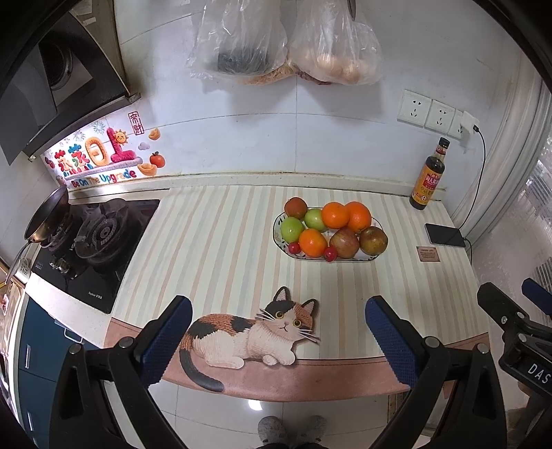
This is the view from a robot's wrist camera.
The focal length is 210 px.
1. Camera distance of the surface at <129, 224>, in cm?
It's 54.6 centimeters away.
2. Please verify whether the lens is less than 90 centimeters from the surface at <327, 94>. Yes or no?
Yes
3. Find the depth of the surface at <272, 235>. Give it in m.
Roughly 0.527 meters from the viewpoint.
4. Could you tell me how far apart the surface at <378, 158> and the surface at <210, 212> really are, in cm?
roughly 51.2 centimeters
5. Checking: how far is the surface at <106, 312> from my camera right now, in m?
It's 0.385 meters away.
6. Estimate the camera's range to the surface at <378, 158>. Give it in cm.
53.7 centimeters or so.
